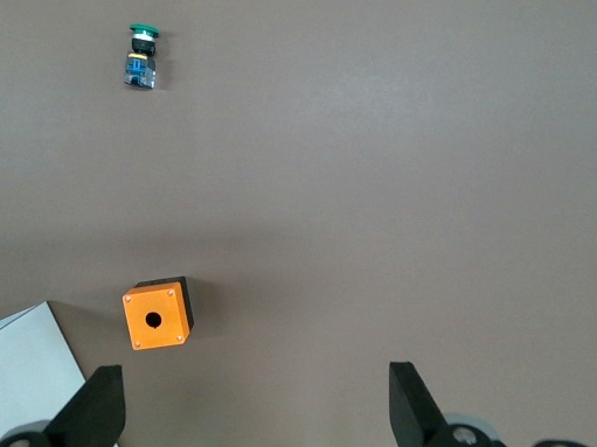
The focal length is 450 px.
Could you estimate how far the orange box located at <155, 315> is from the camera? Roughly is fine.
Close to 0.62 meters.
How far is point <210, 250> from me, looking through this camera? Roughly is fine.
0.66 meters from the camera.
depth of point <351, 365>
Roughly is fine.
Somewhere near 0.69 meters.
